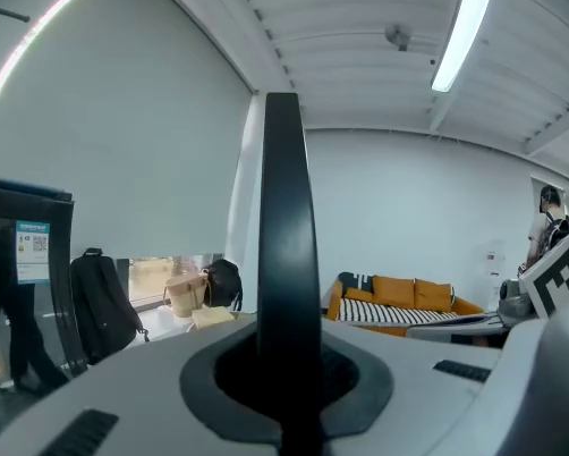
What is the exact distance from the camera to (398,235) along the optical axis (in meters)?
2.17

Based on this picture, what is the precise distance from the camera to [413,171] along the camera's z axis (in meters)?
2.18

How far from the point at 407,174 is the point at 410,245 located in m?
1.05

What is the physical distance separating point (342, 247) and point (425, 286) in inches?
49.22

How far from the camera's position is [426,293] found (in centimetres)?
177.8

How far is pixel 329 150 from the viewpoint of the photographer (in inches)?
103.07

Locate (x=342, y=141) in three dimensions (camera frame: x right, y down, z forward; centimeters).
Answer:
(95.1, -140.9, 256.5)

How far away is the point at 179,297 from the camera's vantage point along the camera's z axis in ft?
3.30

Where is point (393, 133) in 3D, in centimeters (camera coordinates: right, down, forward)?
(175.3, -151.6, 231.0)

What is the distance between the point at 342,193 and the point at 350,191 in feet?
0.40

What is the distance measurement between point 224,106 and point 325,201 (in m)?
1.82

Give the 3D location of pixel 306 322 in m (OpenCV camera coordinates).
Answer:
(0.009, 0.040, 0.066)

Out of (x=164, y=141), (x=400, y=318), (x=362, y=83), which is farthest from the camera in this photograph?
(x=362, y=83)

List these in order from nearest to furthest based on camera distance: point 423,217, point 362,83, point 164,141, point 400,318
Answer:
point 164,141 < point 400,318 < point 362,83 < point 423,217

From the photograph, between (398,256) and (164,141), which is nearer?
(164,141)

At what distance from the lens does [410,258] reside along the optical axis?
2074 millimetres

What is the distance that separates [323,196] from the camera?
2.57 metres

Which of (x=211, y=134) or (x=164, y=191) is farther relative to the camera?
(x=211, y=134)

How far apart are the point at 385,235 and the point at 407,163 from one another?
1151mm

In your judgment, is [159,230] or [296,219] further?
[159,230]

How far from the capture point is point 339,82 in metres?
1.80

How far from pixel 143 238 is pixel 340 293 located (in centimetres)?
187.0

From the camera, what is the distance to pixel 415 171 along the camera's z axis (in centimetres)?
216.2
